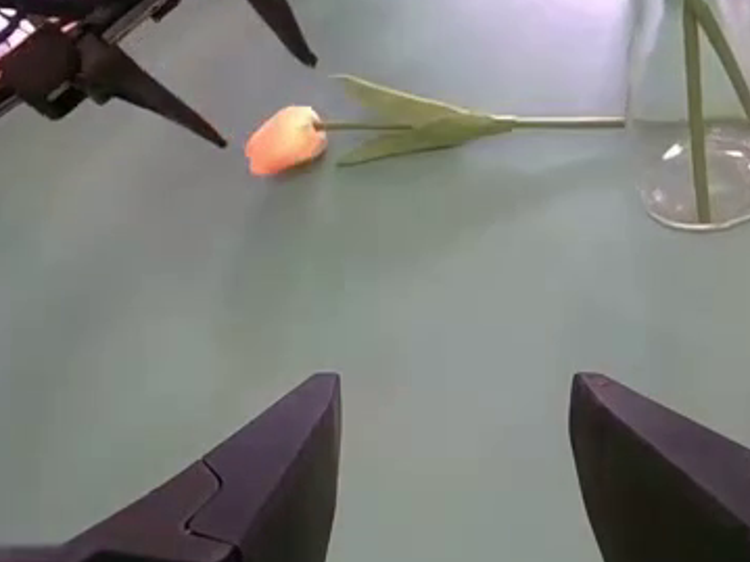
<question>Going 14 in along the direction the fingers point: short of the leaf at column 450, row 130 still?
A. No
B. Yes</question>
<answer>A. No</answer>
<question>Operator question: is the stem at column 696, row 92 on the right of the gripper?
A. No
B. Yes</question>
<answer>B. Yes</answer>
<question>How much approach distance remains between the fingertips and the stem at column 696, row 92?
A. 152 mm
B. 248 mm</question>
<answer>A. 152 mm</answer>
